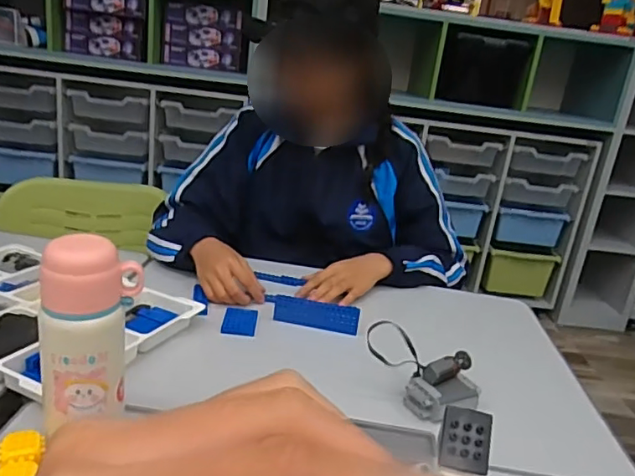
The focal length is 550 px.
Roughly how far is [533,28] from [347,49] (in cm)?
137.1

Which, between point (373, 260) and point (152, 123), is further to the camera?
point (152, 123)

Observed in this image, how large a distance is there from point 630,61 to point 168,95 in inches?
68.22

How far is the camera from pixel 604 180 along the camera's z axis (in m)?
2.244

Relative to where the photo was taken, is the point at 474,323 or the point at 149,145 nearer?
the point at 474,323

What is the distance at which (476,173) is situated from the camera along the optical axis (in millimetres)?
2289

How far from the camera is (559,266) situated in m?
2.369

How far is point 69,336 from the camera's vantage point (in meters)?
0.474

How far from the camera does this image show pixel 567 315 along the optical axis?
2456 mm

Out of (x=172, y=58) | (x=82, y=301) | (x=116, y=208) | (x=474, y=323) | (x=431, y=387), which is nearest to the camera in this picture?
(x=82, y=301)

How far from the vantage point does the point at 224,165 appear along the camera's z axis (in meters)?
1.134

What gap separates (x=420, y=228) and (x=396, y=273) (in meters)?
0.174

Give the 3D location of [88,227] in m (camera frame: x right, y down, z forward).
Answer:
(-0.511, -0.022, 1.230)

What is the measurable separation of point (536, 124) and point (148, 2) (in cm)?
152.5

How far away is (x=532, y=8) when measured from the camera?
219.5 cm

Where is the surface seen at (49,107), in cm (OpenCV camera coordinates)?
(-102.8, -50.2, 212.4)

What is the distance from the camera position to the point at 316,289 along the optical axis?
2.924ft

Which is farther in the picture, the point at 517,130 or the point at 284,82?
the point at 517,130

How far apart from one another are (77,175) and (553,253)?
77.84 inches

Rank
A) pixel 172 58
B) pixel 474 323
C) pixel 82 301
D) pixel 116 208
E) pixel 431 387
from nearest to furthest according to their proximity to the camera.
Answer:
pixel 82 301 → pixel 431 387 → pixel 474 323 → pixel 116 208 → pixel 172 58

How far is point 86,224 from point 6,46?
1.376 metres

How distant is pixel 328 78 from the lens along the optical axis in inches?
39.67

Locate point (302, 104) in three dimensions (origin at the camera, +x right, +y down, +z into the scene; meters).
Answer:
(-0.029, -0.249, 1.032)
